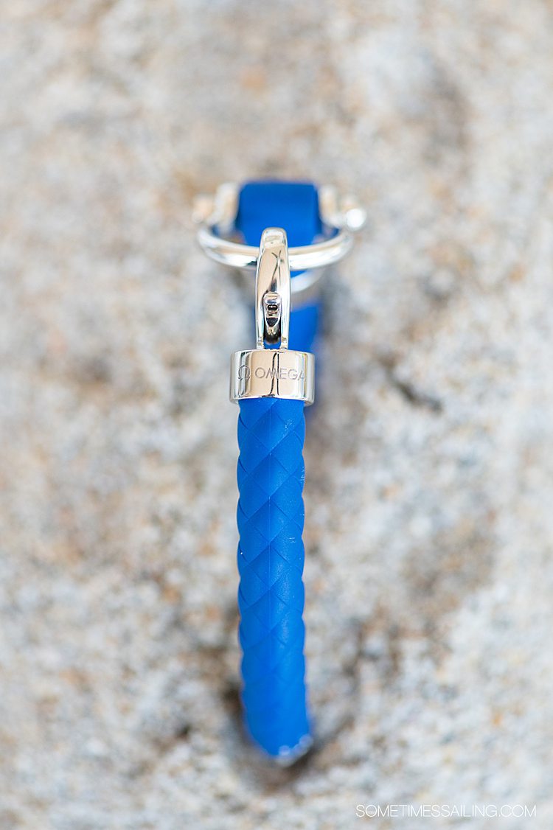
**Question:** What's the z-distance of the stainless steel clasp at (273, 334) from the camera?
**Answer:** about 11.7 cm

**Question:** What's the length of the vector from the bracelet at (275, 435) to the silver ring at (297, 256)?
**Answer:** about 2.0 cm

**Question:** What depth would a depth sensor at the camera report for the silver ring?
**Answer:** about 12.3 cm

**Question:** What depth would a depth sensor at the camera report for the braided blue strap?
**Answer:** about 12.0 cm

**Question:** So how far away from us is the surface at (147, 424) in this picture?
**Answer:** about 14.1 cm

